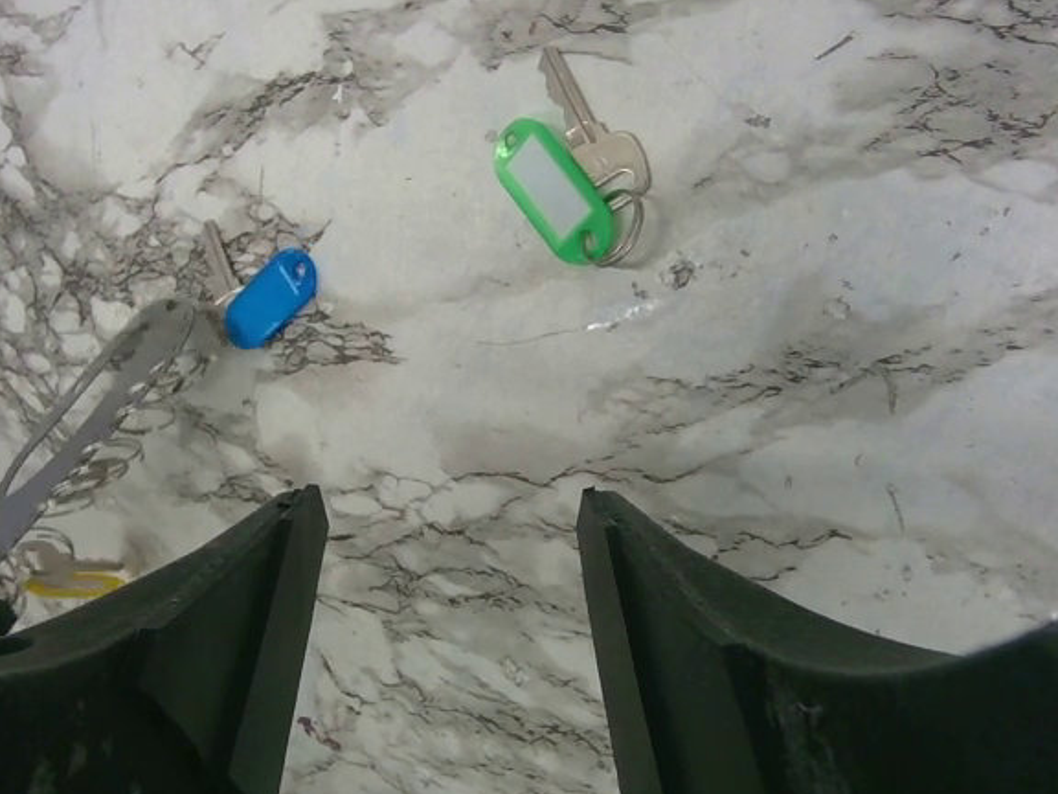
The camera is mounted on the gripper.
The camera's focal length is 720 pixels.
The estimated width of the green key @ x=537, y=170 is 2.2 cm.
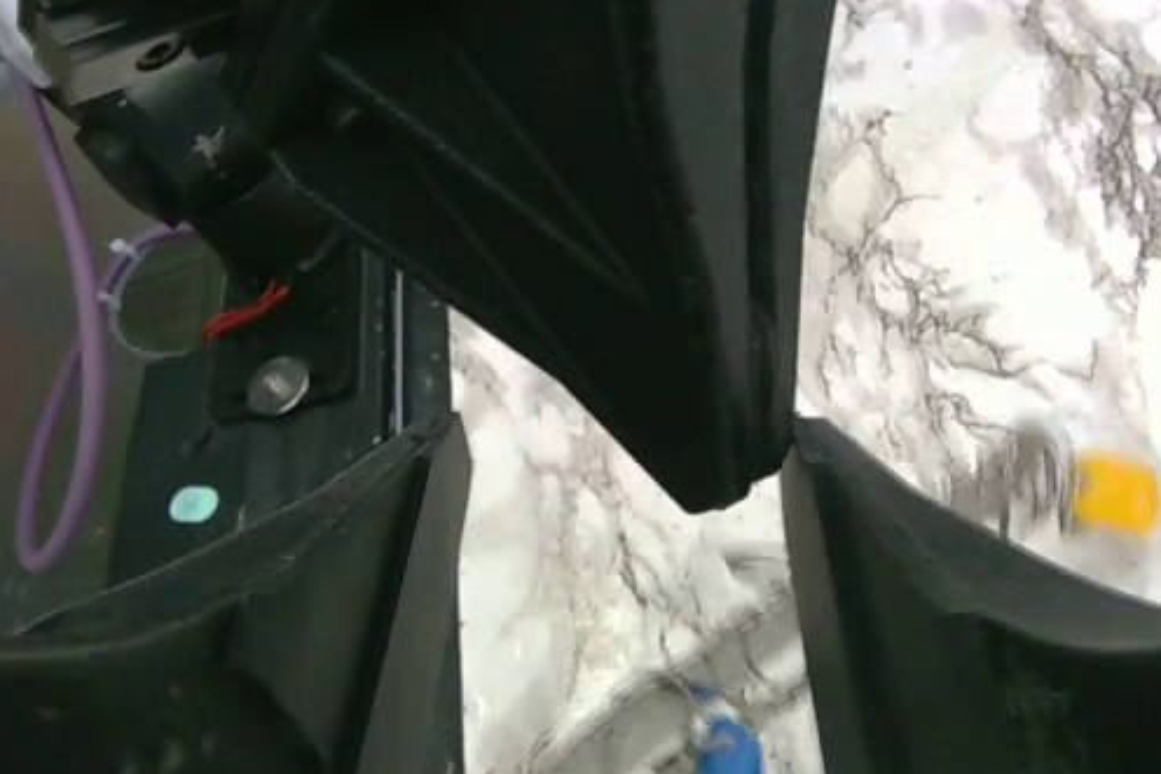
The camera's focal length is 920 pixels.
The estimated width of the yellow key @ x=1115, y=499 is 2.6 cm.
